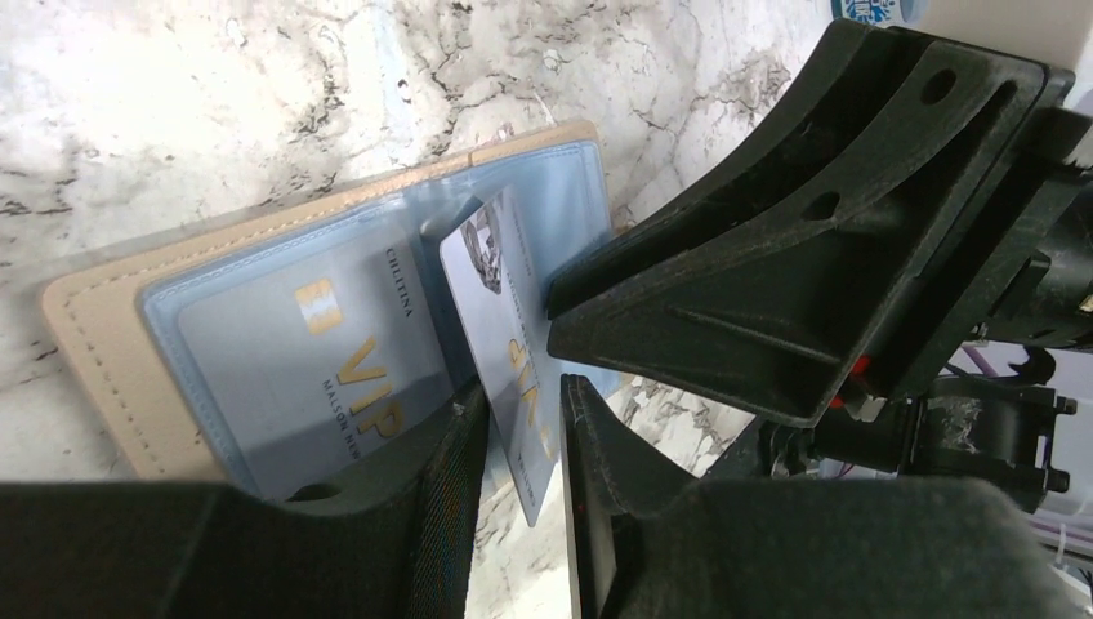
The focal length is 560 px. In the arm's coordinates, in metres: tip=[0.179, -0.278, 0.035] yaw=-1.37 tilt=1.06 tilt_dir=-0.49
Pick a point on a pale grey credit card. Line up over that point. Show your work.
Pale grey credit card: at (312, 347)
Spot straight below the gripper: (508, 382)
Error right in the picture ≈ -0.047 m
Error up in the picture ≈ 0.015 m
Picture right, in the arm's axes = (cos(yaw), sin(yaw)) = (cos(-1.37), sin(-1.37)) = (0.199, -0.980)
Picture up, in the arm's axes = (-sin(yaw), cos(yaw)) = (0.980, 0.199)
Move = error right × picture right + error up × picture up = -0.047 × (0.199, -0.980) + 0.015 × (0.980, 0.199) = (0.005, 0.049) m
Goal = tip + move = (0.179, -0.278) + (0.005, 0.049) = (0.184, -0.229) m
Length of the move = √(0.005² + 0.049²) = 0.049 m
Lined up before the move (within 0.02 m)? 0.049 ≥ 0.02, so no
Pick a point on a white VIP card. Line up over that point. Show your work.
White VIP card: at (483, 250)
Spot straight below the gripper: (508, 382)
Error right in the picture ≈ -0.009 m
Error up in the picture ≈ 0.036 m
Picture right, in the arm's axes = (cos(yaw), sin(yaw)) = (cos(-1.37), sin(-1.37)) = (0.199, -0.980)
Picture up, in the arm's axes = (-sin(yaw), cos(yaw)) = (0.980, 0.199)
Move = error right × picture right + error up × picture up = -0.009 × (0.199, -0.980) + 0.036 × (0.980, 0.199) = (0.033, 0.016) m
Goal = tip + move = (0.179, -0.278) + (0.033, 0.016) = (0.212, -0.262) m
Length of the move = √(0.033² + 0.016²) = 0.037 m
Lined up before the move (within 0.02 m)? 0.037 ≥ 0.02, so no
